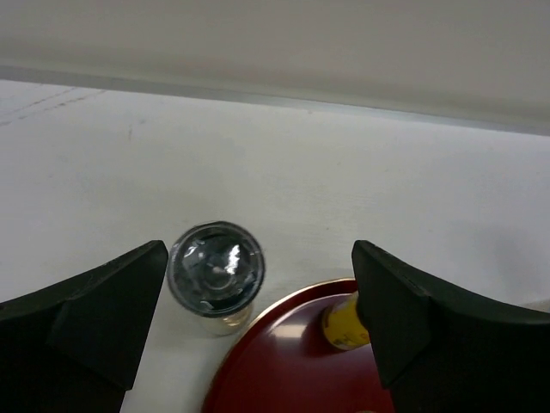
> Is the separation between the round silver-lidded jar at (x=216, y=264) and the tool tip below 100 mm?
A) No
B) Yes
B
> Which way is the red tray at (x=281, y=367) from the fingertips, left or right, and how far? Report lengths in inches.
0.7 in right
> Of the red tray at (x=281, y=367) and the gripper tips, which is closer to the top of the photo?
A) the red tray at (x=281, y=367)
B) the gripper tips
B
